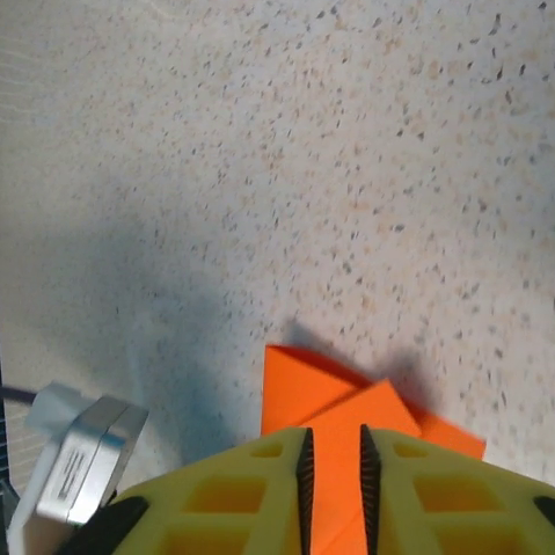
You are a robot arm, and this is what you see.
| the small pale grey box at (74, 461) left-right offset relative to the gripper | 10 centimetres left |
| gripper approach offset of the small pale grey box at (74, 461) | 6 centimetres |
